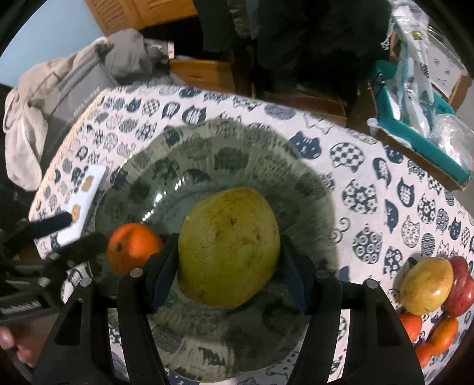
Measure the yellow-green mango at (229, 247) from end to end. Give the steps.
Real size ~ 5.7 cm
Endpoints: (177, 245), (280, 250)
Apparent size = sqrt((280 - 177)**2 + (250 - 245)**2) = 103 px
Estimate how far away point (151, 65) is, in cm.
53.6
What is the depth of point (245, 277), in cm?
8.3
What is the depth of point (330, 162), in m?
0.177
